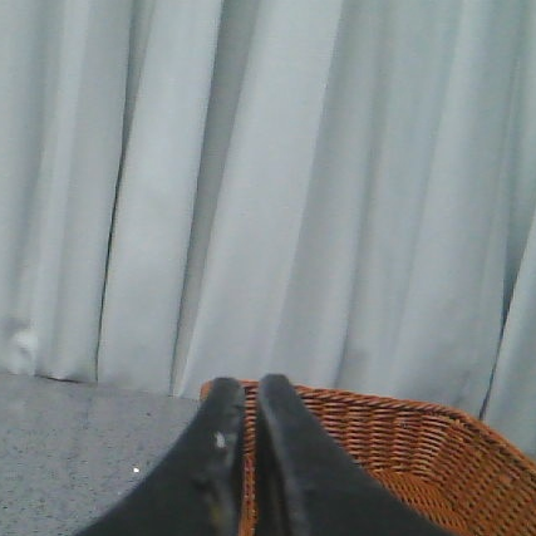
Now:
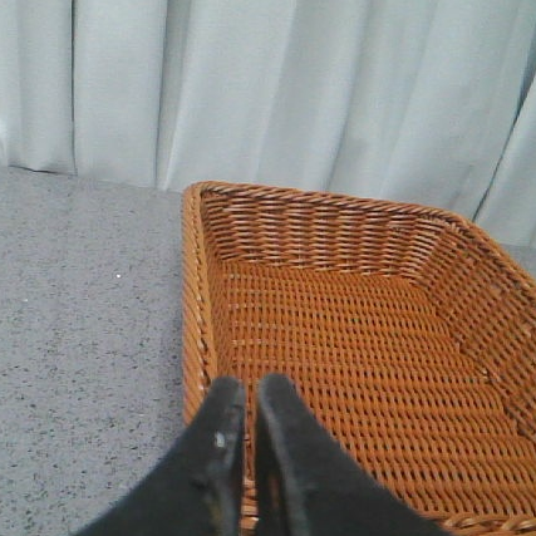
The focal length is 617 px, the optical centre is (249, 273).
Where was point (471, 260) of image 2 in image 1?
[479, 453]
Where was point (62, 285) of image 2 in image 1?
[82, 477]
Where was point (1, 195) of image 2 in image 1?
[27, 399]
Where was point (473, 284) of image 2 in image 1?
[484, 475]
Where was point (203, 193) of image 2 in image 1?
hidden
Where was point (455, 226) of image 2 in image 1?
[459, 422]
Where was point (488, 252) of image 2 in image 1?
[494, 444]
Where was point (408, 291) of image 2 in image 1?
[422, 488]
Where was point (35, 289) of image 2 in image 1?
[57, 480]
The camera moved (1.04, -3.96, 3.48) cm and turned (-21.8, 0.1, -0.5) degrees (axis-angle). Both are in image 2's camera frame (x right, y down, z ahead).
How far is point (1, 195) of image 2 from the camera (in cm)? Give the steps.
Match in image 1: (27, 399)
Lens distortion: small
With the camera's turn undone = (27, 399) rotated by (21.8, -0.1, 0.5) degrees = (27, 159)
Parallax in y = 159 − 195 = -36 px
Pixels from centre = 159 − 273 = -114 px
Depth = (focal length × move down − pixels from centre × move ahead) ÷ parallax = (617 × (-3.96) − (-114) × 3.48) ÷ (-36) = (-2443.32 − (-396.72)) ÷ (-36) = -2046.6 ÷ (-36) = 56.8 cm
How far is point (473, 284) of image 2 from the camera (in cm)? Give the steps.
Match in image 1: (484, 475)
Lens distortion: small
With the camera's turn undone = (484, 475) rotated by (21.8, -0.1, 0.5) degrees = (471, 235)
Parallax in y = 235 − 284 = -49 px
Pixels from centre = 235 − 273 = -38 px
Depth = (focal length × move down − pixels from centre × move ahead) ÷ parallax = (617 × (-3.96) − (-38) × 3.48) ÷ (-49) = (-2443.32 − (-132.24)) ÷ (-49) = -2311.08 ÷ (-49) = 47.2 cm
